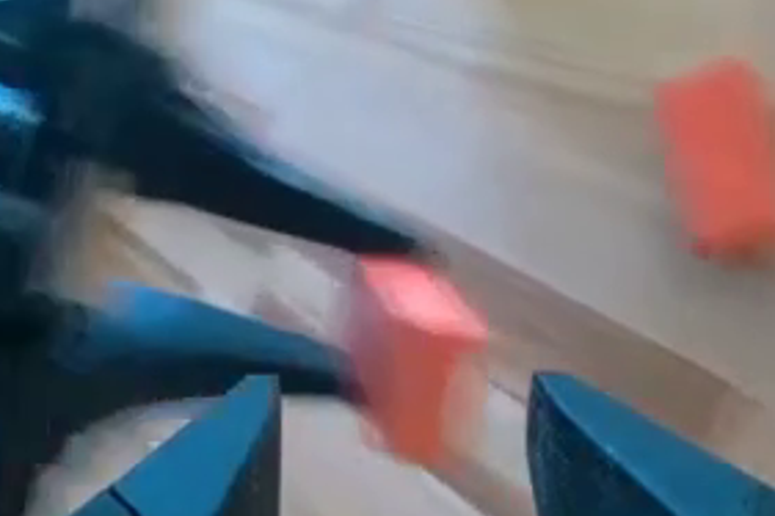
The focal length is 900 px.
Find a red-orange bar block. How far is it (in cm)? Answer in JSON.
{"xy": [726, 161], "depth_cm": 29.1}
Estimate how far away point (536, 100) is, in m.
0.367
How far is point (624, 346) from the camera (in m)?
0.317
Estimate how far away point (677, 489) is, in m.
0.074
